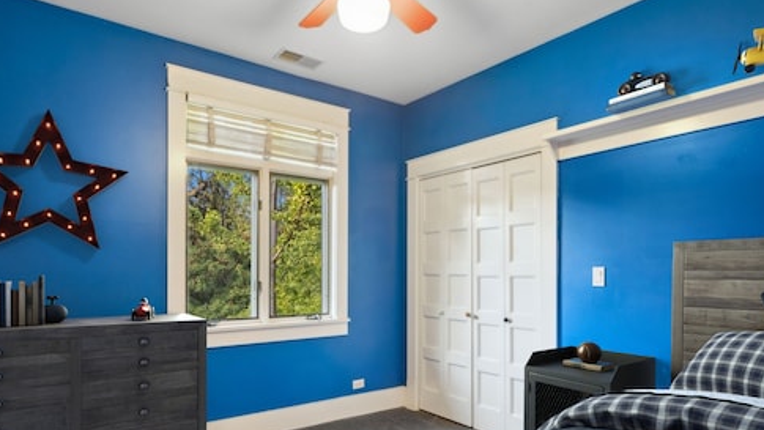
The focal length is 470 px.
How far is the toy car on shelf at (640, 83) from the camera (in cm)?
263.1
